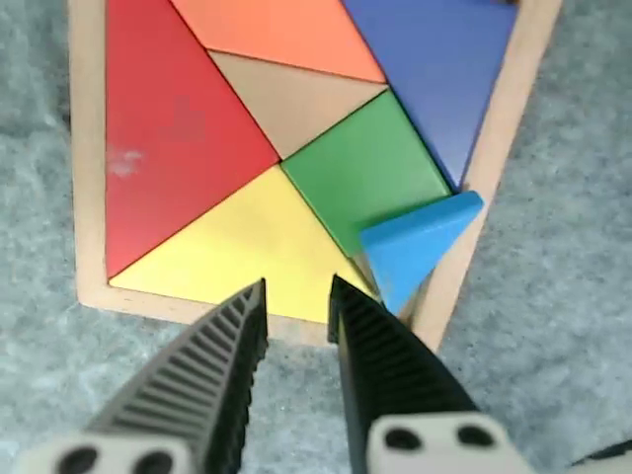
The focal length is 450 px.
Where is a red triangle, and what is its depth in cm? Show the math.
Position in the image: (185, 143)
Opposite edges: (107, 138), (266, 138)
Apparent span = 266 - 107 = 159 px
Physical span ≈ 4.4 cm
Depth = focal length * physical span / apparent span = 450 * 4.4 / 159 = 12.5 cm
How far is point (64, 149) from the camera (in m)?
0.135
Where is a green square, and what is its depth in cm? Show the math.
Position in the image: (367, 172)
Opposite edges: (314, 209), (421, 140)
Apparent span = sqrt((421 - 314)^2 + (209 - 140)^2) = 127 px
Physical span ≈ 3.4 cm
Depth = focal length * physical span / apparent span = 450 * 3.4 / 127 = 12.0 cm
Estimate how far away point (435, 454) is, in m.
0.068
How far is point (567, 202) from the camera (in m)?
0.127
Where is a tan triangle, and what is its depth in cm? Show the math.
Position in the image: (294, 104)
Opposite edges: (281, 156), (298, 68)
Apparent span = sqrt((298 - 281)^2 + (156 - 68)^2) = 90 px
Physical span ≈ 2.3 cm
Depth = focal length * physical span / apparent span = 450 * 2.3 / 90 = 11.5 cm
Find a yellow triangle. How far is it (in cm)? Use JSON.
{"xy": [264, 232], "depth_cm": 13.6}
